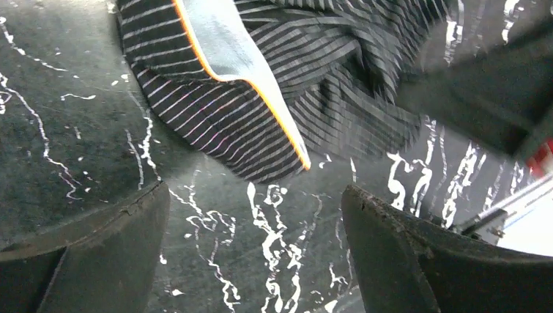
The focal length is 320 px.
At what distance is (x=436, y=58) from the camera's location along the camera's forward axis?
26.9 cm

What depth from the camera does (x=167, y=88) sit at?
15.1cm

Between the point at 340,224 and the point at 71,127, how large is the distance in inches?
8.44

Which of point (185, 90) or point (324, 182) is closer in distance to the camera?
point (185, 90)

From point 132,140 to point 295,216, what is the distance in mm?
133

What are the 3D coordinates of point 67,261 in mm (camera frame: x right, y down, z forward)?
(-47, 24, 68)

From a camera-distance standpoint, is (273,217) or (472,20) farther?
(472,20)

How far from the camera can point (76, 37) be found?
5.09 inches

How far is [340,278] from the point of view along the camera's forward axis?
30.7cm

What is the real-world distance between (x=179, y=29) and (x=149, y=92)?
0.04 m

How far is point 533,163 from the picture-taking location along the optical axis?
17.9 cm

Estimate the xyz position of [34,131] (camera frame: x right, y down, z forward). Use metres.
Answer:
(-0.107, -0.011, 0.132)

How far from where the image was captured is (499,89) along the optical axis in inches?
7.23

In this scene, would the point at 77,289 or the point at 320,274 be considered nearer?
the point at 77,289

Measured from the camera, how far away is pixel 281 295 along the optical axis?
0.873ft

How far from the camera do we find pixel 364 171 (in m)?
0.27

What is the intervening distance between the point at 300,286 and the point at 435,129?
192 mm

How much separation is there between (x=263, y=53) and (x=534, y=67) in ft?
0.47

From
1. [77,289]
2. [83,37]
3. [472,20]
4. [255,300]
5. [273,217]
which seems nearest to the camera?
[77,289]

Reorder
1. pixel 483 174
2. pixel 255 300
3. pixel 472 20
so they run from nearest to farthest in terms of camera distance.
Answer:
pixel 255 300 → pixel 472 20 → pixel 483 174

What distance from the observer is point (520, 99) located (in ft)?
0.58

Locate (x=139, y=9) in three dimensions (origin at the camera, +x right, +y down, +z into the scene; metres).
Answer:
(-0.056, -0.060, 0.125)

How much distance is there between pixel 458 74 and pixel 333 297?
22.7 centimetres
